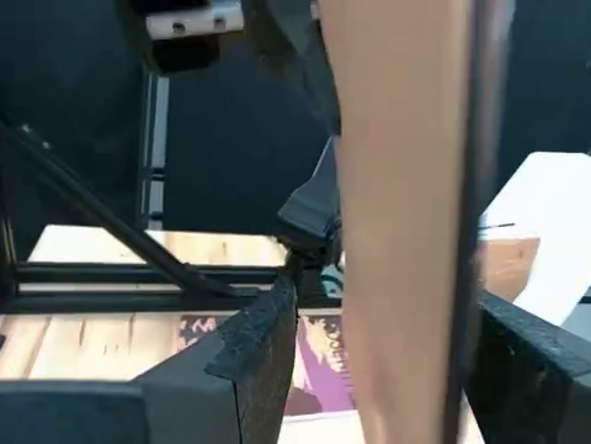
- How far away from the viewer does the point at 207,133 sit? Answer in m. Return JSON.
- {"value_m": 1.27}
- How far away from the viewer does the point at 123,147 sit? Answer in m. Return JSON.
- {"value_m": 1.25}
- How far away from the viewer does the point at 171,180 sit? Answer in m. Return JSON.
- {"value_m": 1.34}
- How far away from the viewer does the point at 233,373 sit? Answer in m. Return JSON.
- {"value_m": 0.06}
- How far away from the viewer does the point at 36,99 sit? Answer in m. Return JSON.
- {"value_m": 1.13}
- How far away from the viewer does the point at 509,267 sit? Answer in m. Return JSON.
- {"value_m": 0.41}
